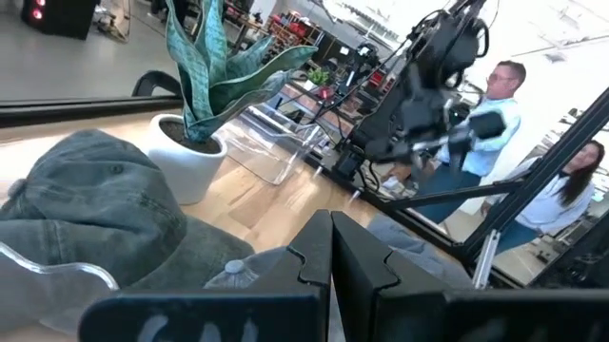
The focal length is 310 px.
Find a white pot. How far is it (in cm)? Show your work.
Location: (188, 166)
Edges: (148, 143), (212, 177)
Span in pixels = √((212 - 148)² + (177 - 143)²) = 72 px
Real span ≈ 8.3 cm
Depth = focal length × real span / span in pixels = 310 × 8.3 / 72 = 35.7 cm
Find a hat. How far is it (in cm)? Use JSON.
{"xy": [91, 212], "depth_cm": 23.6}
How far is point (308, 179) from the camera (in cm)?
69.8
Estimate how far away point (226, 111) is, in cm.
33.9
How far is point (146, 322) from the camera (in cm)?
3.4
